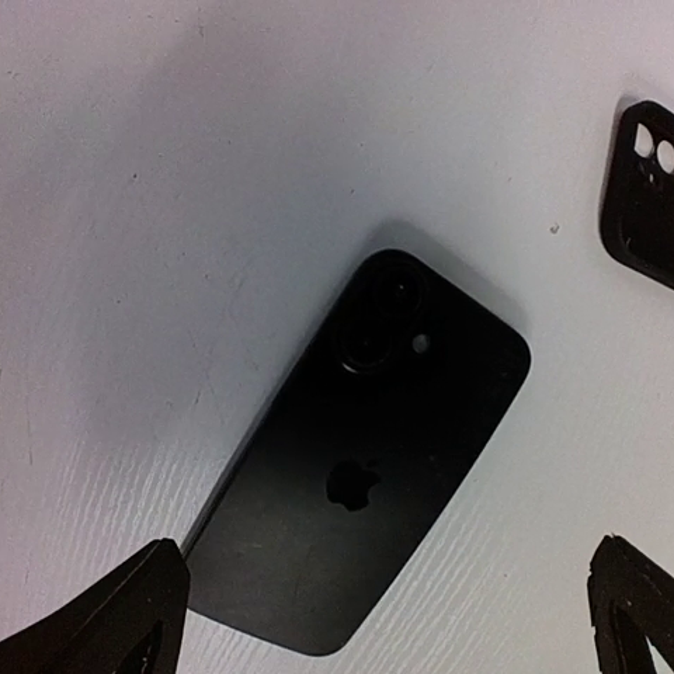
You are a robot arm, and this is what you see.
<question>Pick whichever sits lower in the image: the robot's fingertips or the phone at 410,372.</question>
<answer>the robot's fingertips</answer>
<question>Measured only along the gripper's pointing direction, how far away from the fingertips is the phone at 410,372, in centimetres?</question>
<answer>7.4</answer>
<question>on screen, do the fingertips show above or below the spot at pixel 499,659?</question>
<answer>above</answer>
